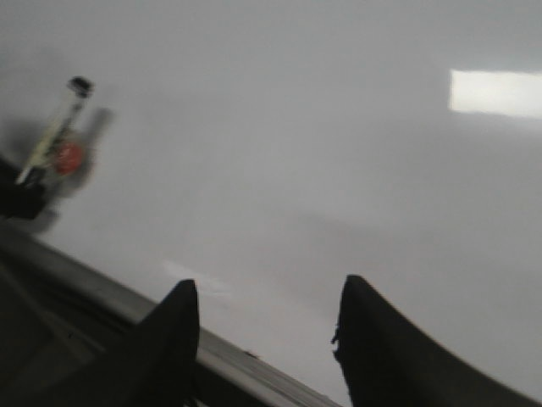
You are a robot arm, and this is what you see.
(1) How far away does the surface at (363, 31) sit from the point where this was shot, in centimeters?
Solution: Its depth is about 26.7cm.
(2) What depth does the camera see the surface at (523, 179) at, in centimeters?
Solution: Its depth is about 21.5cm.
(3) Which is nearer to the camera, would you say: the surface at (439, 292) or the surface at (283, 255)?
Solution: The surface at (439, 292) is nearer.
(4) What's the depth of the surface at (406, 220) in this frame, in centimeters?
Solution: About 23.6cm.
